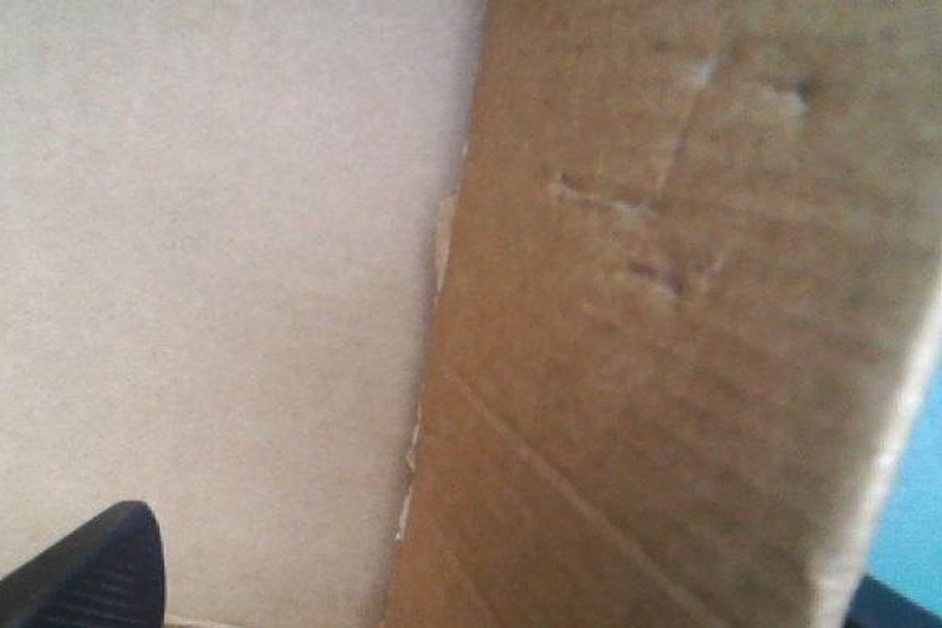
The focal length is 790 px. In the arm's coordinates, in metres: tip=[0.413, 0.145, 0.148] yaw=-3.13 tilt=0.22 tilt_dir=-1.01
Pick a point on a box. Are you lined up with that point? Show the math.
Box: pixel (652, 403)
Going straight down, the gripper lands at: (447, 503)
Error right in the image: about 0.027 m
Error up in the image: about 0.031 m
Image right, in the arm's axes = (cos(yaw), sin(yaw)) = (cos(-3.13), sin(-3.13)) = (-1.000, -0.012)
Image up, in the arm's axes = (-sin(yaw), cos(yaw)) = (0.012, -1.000)
Move = error right * image right + error up * image up = 0.027 * (-1.000, -0.012) + 0.031 * (0.012, -1.000) = (-0.027, -0.031) m
Target = tip + move = (0.413, 0.145) + (-0.027, -0.031) = (0.386, 0.114) m
Distance to move = sqrt((-0.027)^2 + (-0.031)^2) = 0.041 m
Lined up (within 0.02 m)? 0.041 >= 0.02, so no
